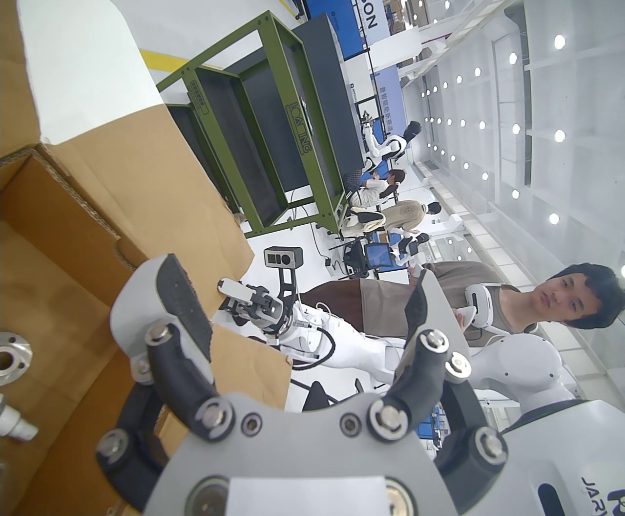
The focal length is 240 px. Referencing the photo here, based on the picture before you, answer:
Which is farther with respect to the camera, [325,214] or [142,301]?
[325,214]

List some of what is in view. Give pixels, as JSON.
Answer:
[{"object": "ring", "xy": [10, 357]}]

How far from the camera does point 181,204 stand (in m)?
0.257

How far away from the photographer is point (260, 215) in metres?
1.048

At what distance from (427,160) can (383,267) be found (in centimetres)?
490.2

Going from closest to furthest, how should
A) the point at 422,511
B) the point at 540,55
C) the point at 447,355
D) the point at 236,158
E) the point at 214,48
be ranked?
the point at 422,511
the point at 447,355
the point at 214,48
the point at 236,158
the point at 540,55

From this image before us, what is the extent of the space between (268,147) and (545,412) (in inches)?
51.71

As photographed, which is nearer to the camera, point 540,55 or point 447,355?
point 447,355

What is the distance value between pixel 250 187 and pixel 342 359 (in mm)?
808

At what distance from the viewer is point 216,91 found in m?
0.923

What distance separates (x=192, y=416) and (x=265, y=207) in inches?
43.53

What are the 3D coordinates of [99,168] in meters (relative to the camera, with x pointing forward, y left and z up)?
(0.183, 0.169, 0.076)

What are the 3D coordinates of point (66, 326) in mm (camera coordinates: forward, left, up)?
(241, 262, -73)

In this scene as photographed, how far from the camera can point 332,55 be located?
101.2 centimetres

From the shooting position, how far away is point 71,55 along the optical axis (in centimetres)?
31.0

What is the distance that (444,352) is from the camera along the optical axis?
7.3 cm

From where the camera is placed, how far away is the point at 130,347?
0.078 metres

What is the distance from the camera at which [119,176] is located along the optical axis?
7.75 inches
